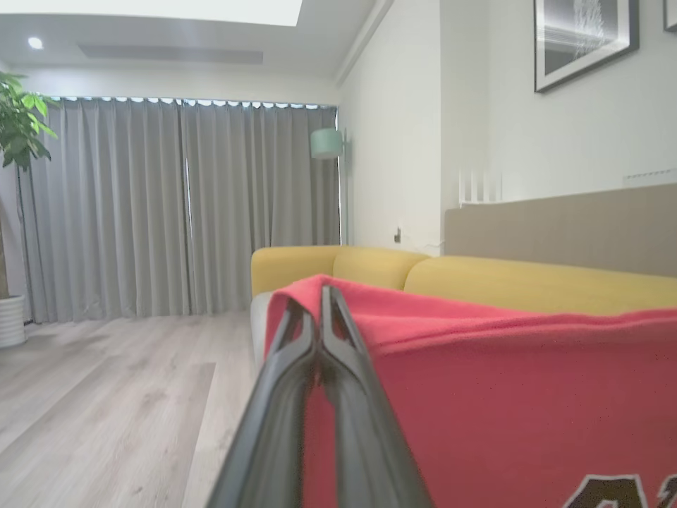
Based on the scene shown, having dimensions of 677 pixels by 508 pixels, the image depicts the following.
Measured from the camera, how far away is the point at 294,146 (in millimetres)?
3535

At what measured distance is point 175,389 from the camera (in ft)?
5.47

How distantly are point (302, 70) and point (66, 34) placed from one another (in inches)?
77.93

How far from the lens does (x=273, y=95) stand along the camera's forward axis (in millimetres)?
3452

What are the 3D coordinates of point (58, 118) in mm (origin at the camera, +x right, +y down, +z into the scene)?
(-2543, -1240, 2950)

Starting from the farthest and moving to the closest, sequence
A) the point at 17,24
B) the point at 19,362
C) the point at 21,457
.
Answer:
the point at 17,24
the point at 19,362
the point at 21,457

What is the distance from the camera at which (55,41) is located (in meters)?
2.61

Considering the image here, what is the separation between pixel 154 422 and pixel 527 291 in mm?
1474

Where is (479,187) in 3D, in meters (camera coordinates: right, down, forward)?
(0.706, -0.334, 1.793)

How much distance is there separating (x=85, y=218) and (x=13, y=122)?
1.02m

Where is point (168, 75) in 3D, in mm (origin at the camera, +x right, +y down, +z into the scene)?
(-1602, -1689, 3174)

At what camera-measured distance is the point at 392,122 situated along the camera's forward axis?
233.5 centimetres

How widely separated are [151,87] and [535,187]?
10.833 feet

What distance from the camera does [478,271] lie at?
3.646 feet

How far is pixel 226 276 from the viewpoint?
133.92 inches

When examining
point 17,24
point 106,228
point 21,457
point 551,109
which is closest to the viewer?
point 21,457

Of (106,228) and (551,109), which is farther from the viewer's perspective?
(106,228)

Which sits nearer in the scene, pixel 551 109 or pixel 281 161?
pixel 551 109

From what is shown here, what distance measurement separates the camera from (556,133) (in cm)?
145.5

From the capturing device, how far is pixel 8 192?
2747mm

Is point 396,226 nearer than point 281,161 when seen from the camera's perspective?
Yes

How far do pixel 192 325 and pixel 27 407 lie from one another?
4.752 ft

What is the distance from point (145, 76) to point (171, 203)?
3.920 ft
